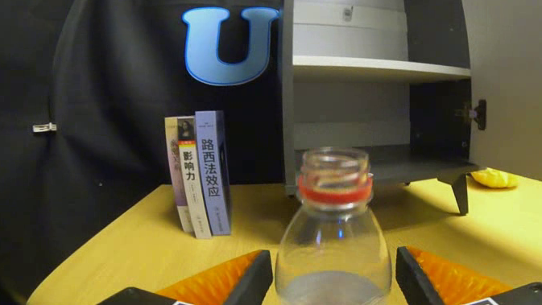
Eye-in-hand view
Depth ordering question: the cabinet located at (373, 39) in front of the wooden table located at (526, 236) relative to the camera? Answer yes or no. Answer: no
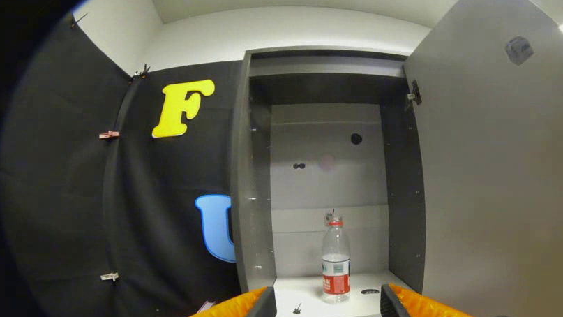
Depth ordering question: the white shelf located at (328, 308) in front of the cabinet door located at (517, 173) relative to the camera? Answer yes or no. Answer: no
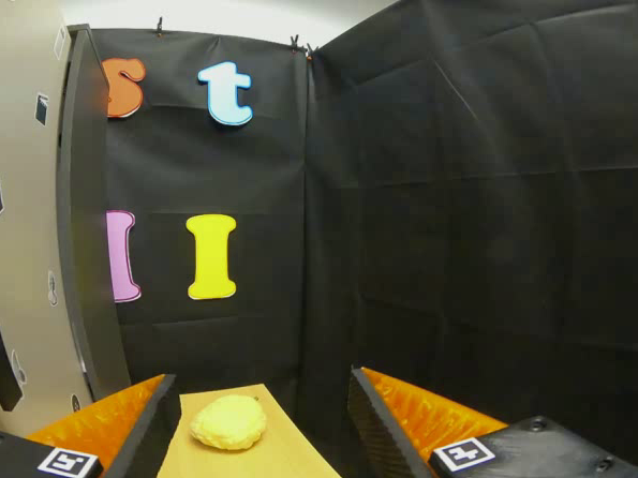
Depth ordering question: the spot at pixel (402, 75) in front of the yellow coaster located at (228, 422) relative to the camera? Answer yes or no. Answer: no
